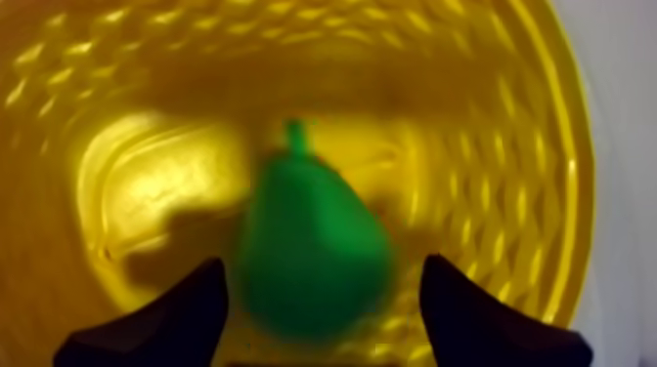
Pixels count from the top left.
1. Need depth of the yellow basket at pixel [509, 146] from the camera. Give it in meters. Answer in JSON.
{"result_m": 0.143}
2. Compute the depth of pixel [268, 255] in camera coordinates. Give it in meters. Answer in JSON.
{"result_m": 0.172}
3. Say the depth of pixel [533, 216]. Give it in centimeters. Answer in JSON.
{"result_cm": 14.0}
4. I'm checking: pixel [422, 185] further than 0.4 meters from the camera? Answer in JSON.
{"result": false}
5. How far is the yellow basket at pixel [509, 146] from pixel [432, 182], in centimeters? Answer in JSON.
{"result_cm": 5.6}
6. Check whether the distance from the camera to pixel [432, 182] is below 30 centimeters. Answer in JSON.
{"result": true}
